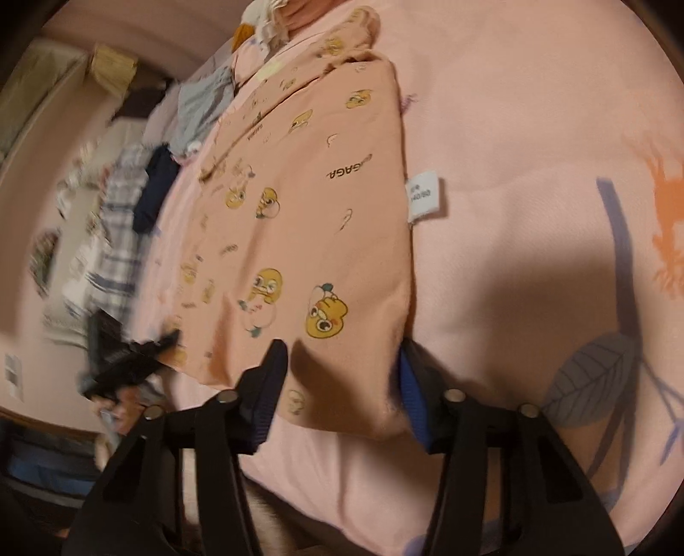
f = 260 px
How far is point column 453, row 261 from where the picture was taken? 9.6 cm
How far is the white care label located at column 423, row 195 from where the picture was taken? 10.8 cm
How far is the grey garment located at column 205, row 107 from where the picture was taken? 48.8 cm
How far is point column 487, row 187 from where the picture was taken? 9.2 cm
